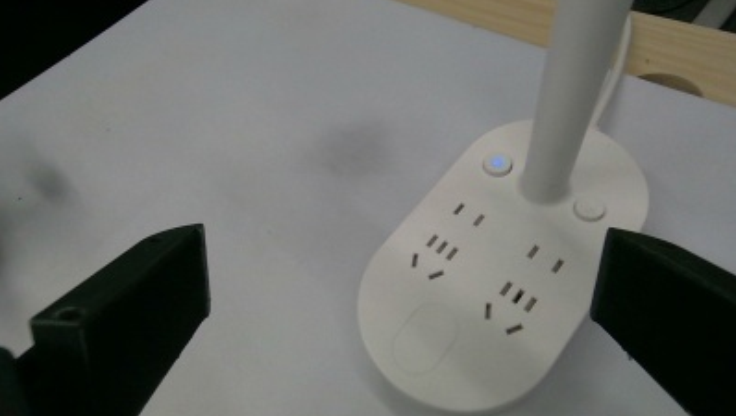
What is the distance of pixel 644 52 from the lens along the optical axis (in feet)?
1.014

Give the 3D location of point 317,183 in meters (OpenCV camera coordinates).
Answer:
(-0.037, -0.017, 0.290)

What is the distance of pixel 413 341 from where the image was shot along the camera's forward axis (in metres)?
0.190

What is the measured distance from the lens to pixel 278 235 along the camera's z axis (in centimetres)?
27.3

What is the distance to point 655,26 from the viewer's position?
31.9 centimetres

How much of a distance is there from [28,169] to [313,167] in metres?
0.297

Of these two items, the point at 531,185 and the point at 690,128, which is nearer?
the point at 531,185

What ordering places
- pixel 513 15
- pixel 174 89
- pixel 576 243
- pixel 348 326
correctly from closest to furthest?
1. pixel 576 243
2. pixel 348 326
3. pixel 513 15
4. pixel 174 89

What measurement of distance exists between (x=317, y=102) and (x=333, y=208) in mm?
107

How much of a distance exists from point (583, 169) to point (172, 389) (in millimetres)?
264

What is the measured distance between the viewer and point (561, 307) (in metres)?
0.185

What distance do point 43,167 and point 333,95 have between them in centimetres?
28.9

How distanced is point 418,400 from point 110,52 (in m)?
0.502

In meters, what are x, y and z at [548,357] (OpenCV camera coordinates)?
(0.078, 0.065, 0.175)

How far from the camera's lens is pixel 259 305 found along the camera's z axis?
24.9 centimetres

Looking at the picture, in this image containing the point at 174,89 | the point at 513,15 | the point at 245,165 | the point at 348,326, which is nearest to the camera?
the point at 348,326

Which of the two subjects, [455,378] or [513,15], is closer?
[455,378]

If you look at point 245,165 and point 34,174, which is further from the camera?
point 34,174

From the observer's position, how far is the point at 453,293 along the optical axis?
0.649ft

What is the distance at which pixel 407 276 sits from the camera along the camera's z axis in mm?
208

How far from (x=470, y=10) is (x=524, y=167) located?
0.776 feet

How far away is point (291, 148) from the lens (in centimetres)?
31.4

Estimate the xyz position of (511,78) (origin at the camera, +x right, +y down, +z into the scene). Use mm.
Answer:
(107, -97, 302)
